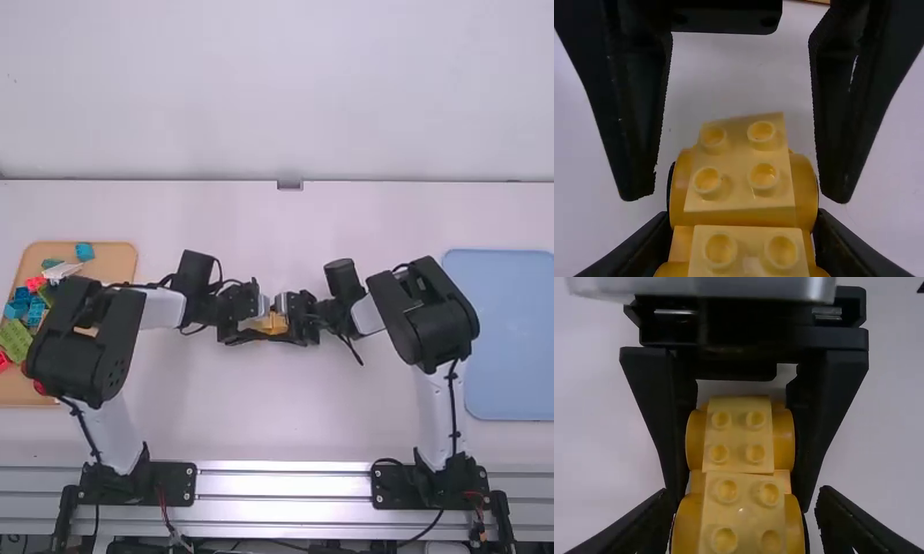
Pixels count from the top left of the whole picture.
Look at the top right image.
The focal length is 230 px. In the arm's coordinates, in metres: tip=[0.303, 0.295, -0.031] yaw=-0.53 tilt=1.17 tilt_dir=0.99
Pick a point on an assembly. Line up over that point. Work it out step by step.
Assembly: pixel (742, 172)
Where the gripper would land: (741, 224)
Error right in the image ≈ -0.003 m
Error up in the image ≈ 0.004 m
Image right, in the arm's axes = (cos(yaw), sin(yaw)) = (cos(-0.53), sin(-0.53)) = (0.863, -0.506)
Image up, in the arm's axes = (-sin(yaw), cos(yaw)) = (0.506, 0.863)
Move = error right × image right + error up × image up = -0.003 × (0.863, -0.506) + 0.004 × (0.506, 0.863) = (-0.001, 0.005) m
Target = tip + move = (0.303, 0.295) + (-0.001, 0.005) = (0.302, 0.300) m
Length of the move = √((-0.001)² + 0.005²) = 0.005 m
Lined up already (within 0.02 m)? 0.005 < 0.02, so yes
